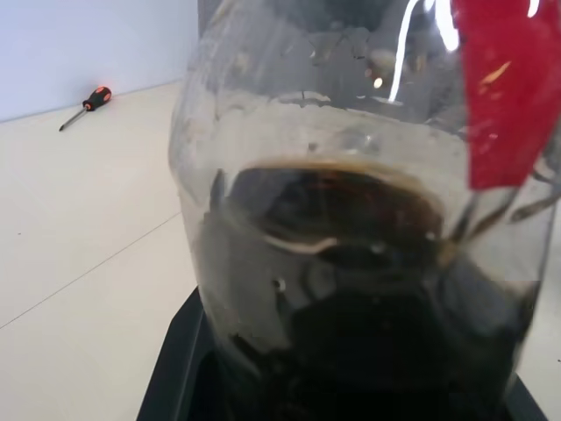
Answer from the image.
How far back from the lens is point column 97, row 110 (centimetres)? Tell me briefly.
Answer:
The camera sees point column 97, row 110 at a depth of 58.5 cm.
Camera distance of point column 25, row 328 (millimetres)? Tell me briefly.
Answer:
In camera coordinates, point column 25, row 328 has a depth of 239 mm.
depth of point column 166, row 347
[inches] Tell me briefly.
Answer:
In camera coordinates, point column 166, row 347 has a depth of 2.8 in.
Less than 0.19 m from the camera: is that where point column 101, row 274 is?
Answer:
No
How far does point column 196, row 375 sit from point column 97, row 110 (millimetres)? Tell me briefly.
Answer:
Straight-line distance, point column 97, row 110 to point column 196, row 375: 636 mm.
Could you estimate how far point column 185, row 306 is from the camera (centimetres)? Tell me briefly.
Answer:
Relative to the camera, point column 185, row 306 sits at a depth of 7.9 cm.
